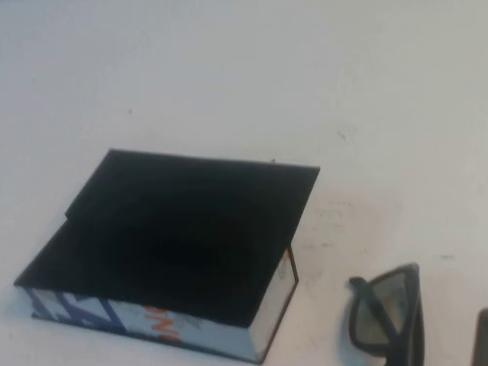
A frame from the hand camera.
To fit around the case, the fingers should spread 161 millimeters.
In this image, the depth of the case is roughly 364 millimeters.
